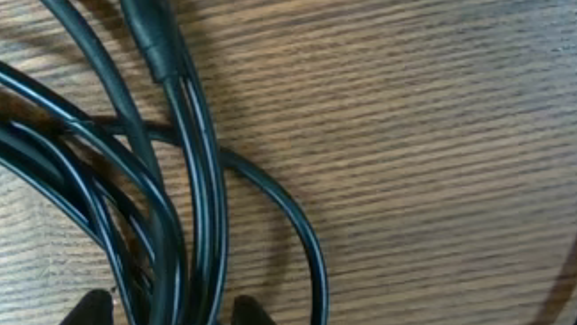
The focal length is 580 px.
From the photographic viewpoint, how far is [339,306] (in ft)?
0.469

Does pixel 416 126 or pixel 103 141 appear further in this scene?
pixel 416 126

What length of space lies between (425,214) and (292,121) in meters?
0.038

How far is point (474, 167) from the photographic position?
0.140m

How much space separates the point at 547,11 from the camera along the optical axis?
13.3 cm

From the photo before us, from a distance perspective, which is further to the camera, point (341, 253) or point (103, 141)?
point (341, 253)

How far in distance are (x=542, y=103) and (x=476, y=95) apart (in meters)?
0.015

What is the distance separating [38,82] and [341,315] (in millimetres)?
88

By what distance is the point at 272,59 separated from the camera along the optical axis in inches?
4.86

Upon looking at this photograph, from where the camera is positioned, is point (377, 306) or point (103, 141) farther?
point (377, 306)

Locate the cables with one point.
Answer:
(151, 18)

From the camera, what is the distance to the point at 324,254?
0.138 metres

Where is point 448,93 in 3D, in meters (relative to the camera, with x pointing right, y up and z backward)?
(0.034, 0.015, -0.134)

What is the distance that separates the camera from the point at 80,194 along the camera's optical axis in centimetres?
11.2

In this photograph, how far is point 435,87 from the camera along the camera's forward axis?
133mm

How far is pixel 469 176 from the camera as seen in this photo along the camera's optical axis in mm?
140

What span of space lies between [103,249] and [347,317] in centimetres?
6.0

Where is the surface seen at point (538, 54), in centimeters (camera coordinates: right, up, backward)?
(5.3, 2.4, -13.5)
